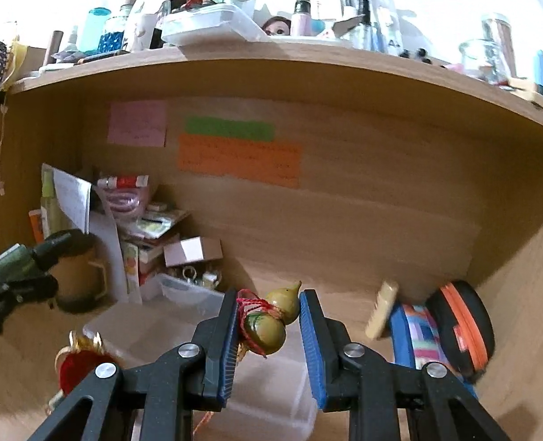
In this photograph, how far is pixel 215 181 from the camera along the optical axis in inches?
17.36

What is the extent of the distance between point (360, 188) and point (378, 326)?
21.6cm

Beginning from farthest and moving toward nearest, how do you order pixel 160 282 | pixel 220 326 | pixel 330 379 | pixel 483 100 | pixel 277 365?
pixel 160 282 > pixel 277 365 > pixel 483 100 > pixel 220 326 > pixel 330 379

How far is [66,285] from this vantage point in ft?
1.046

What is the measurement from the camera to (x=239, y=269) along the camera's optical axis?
0.470 metres

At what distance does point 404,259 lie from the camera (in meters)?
0.401

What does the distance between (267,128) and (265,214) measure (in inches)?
5.33

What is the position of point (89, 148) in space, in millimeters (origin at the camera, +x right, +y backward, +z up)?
(-387, -479, 158)

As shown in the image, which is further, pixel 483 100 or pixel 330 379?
pixel 483 100

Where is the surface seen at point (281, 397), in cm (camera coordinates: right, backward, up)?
(1.2, -27.9, -21.1)

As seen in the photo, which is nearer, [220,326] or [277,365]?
[220,326]

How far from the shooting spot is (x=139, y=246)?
1.274 feet

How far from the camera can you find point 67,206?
0.335 m

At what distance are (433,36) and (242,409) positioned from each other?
1.824 ft

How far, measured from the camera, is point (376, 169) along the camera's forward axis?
378 mm

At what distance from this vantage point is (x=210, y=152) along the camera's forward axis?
430 millimetres

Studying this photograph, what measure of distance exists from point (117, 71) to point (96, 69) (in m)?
0.026

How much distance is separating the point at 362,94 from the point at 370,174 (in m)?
0.157

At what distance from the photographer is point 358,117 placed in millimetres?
364

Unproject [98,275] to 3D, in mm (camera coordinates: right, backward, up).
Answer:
(-271, -361, -84)

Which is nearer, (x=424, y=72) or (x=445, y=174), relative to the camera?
(x=424, y=72)

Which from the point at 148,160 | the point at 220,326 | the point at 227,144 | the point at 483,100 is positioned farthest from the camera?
the point at 148,160

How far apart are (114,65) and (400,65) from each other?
0.797ft
